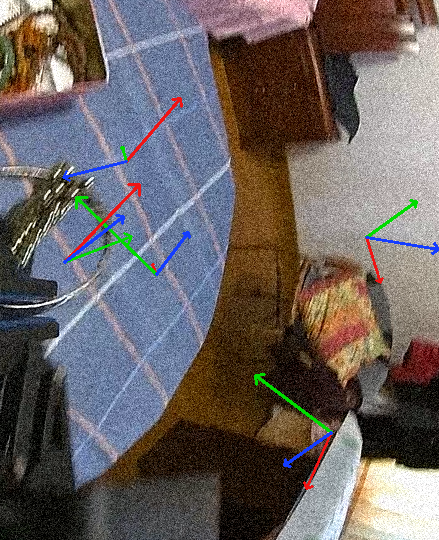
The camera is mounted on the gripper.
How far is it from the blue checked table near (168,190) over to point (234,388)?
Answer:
about 1.66 metres
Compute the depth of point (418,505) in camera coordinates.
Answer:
about 1.53 metres
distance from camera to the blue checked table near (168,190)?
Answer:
about 0.40 metres
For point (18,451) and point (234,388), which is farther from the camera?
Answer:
point (234,388)
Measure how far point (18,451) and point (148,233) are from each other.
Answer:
about 0.27 metres
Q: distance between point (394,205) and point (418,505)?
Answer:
about 1.58 metres
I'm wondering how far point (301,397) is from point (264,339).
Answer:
about 0.27 metres
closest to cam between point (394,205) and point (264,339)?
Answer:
point (264,339)
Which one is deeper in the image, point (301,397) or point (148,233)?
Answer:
point (301,397)
